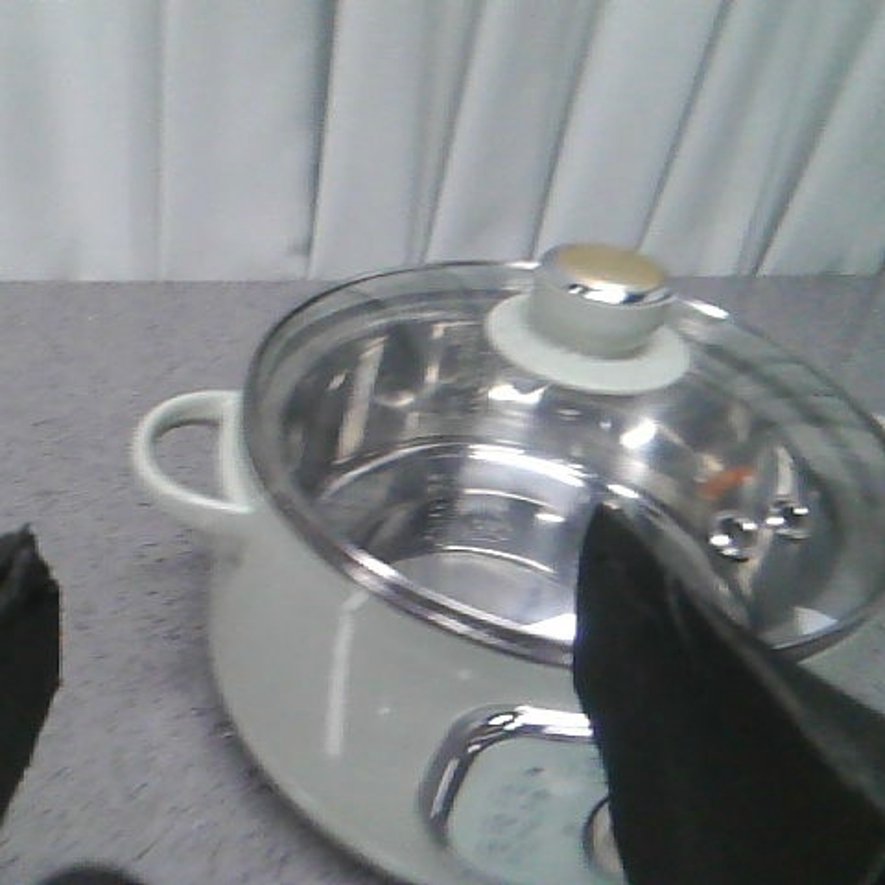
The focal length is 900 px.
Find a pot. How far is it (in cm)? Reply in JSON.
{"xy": [389, 653], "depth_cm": 25.9}
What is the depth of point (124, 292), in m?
0.67
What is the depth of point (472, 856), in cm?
27.1
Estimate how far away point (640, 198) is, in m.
0.74
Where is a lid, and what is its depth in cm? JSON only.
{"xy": [644, 378], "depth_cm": 29.7}
